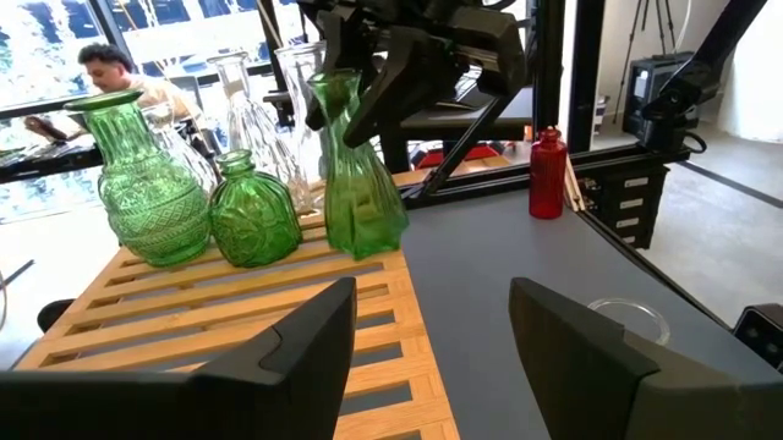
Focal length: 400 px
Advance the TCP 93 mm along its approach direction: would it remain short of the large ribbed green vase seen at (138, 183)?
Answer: yes
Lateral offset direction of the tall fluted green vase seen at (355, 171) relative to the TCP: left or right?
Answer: left
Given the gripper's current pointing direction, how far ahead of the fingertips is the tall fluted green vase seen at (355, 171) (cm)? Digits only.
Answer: 17
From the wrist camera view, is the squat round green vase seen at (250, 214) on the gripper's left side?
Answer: yes
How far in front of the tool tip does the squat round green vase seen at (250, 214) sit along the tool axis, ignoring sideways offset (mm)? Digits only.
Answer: 177
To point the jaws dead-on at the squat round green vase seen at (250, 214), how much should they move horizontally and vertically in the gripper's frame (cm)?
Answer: left 12 and down 4
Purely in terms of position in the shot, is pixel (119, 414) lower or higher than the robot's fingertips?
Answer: lower
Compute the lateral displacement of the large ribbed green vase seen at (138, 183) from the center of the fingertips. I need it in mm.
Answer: left 199
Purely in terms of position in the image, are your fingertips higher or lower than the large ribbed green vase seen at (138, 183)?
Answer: lower
